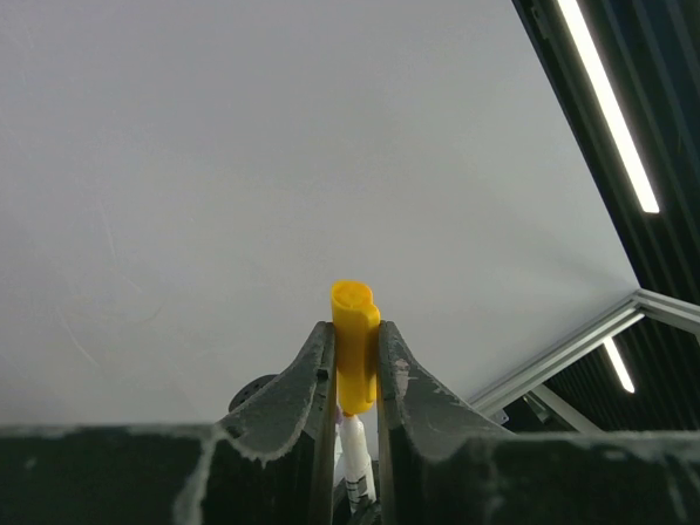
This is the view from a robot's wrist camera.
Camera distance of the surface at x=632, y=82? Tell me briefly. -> Estimated at 212 cm.
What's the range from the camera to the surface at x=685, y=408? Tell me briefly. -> 308 cm from the camera.
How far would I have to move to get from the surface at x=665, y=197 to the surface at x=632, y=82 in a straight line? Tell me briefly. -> Roughly 55 cm.
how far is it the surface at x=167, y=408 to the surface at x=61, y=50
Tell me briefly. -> Around 51 cm.
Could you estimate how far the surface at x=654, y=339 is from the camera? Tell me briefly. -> Roughly 301 cm.
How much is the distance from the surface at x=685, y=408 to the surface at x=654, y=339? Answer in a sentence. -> It comes to 51 cm.
